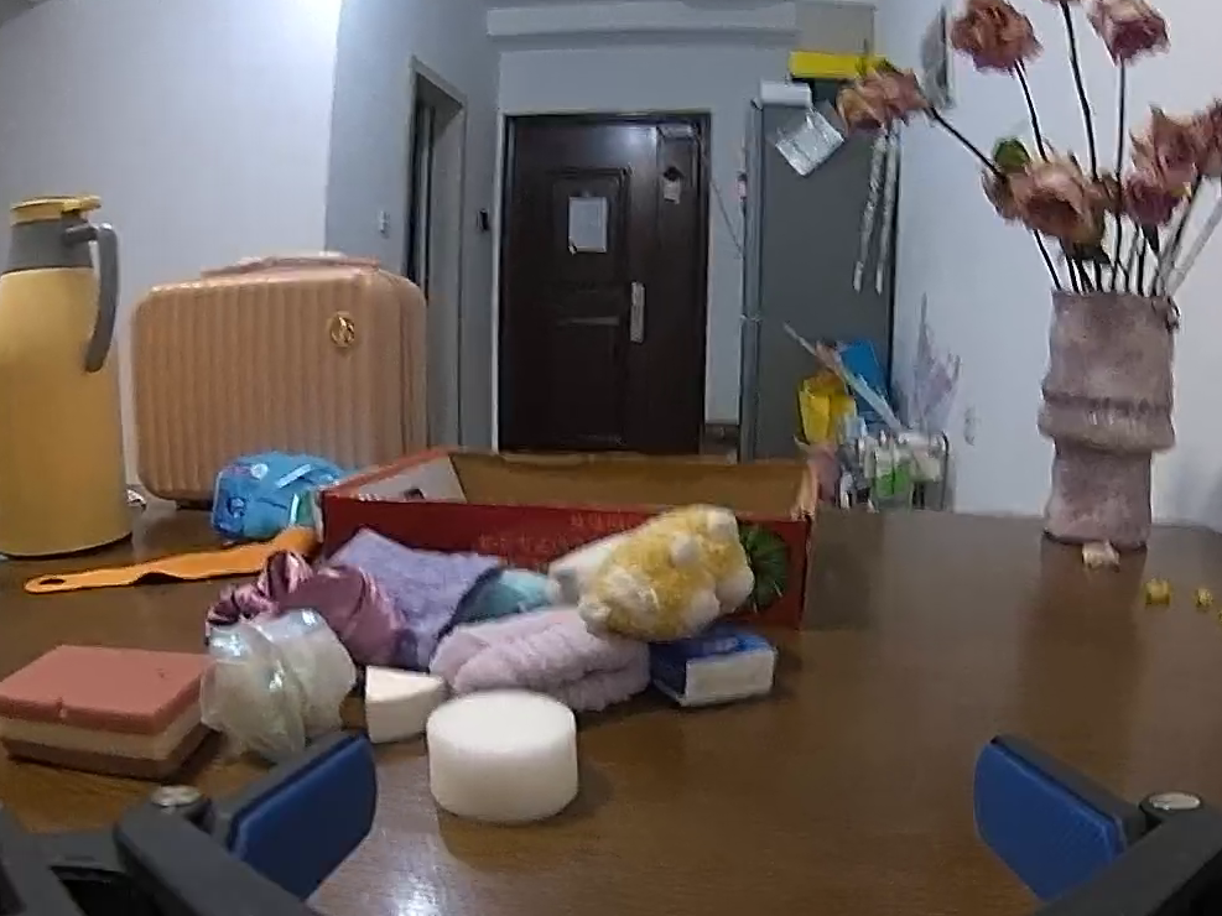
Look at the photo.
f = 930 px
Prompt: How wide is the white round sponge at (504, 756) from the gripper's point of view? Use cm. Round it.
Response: I'd say 6 cm.

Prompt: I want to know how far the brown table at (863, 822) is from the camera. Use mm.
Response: It's roughly 340 mm from the lens.

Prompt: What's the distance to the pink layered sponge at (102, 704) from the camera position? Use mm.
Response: The pink layered sponge at (102, 704) sits about 330 mm away.

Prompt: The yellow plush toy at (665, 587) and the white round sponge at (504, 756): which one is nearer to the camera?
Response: The white round sponge is nearer the lens.

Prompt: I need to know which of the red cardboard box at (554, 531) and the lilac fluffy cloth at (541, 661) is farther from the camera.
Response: It's the red cardboard box.

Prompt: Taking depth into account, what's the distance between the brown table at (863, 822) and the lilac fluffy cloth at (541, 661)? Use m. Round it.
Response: It's about 0.16 m.

